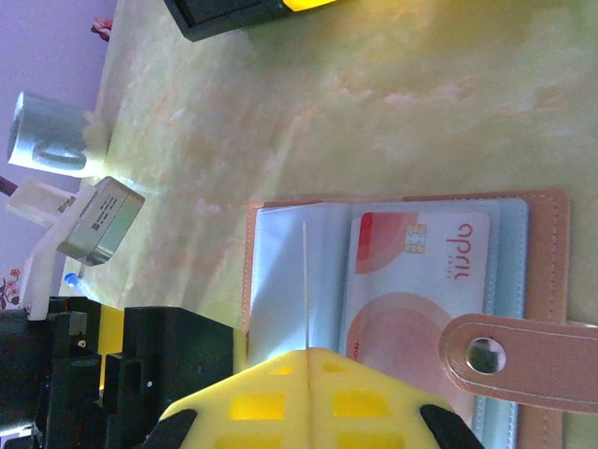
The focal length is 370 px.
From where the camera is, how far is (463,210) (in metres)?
0.130

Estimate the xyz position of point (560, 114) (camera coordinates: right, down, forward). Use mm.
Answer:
(86, -37, 120)

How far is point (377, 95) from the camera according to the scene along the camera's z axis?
0.174m

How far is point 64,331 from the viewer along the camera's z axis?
0.154 metres

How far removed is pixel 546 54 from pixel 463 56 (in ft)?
0.098

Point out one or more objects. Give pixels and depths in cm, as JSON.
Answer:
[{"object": "pale card", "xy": [416, 271], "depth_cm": 13.8}]

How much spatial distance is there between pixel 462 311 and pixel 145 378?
0.415ft

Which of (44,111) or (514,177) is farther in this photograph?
(44,111)

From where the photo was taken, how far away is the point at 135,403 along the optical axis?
0.475ft

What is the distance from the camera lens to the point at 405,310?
0.138 meters

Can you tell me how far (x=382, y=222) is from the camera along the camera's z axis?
0.499 feet

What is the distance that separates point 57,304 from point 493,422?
20.2 centimetres

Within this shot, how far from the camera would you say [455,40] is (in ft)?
0.492

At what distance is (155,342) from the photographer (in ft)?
0.507

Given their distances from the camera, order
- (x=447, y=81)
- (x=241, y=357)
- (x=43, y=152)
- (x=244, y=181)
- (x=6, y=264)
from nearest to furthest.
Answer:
(x=447, y=81) < (x=241, y=357) < (x=244, y=181) < (x=43, y=152) < (x=6, y=264)

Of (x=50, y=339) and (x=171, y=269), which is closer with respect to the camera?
(x=50, y=339)

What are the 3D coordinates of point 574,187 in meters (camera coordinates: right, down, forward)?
(0.087, -0.012, 0.114)

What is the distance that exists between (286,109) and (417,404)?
0.624 feet
